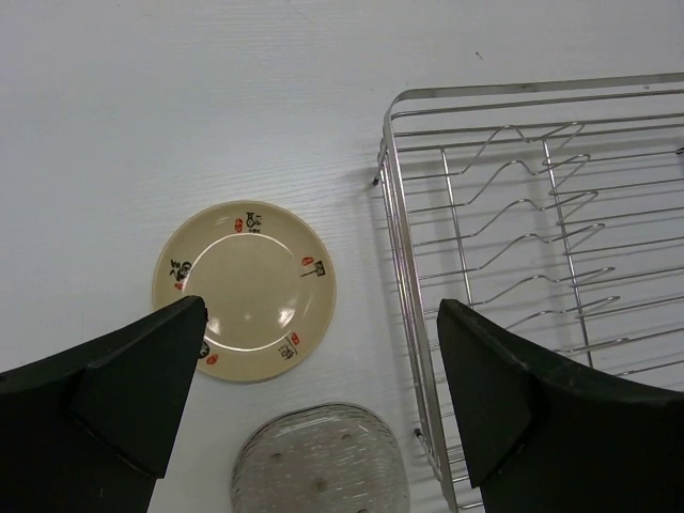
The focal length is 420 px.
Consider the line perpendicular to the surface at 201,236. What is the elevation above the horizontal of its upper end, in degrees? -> 62
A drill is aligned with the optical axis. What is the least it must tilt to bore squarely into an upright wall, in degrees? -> 77
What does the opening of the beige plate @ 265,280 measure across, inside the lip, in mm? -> 138
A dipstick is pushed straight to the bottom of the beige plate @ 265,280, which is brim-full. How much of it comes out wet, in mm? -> 12
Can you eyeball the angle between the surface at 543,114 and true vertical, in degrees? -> 87
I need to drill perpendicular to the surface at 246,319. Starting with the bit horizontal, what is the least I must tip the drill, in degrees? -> 88
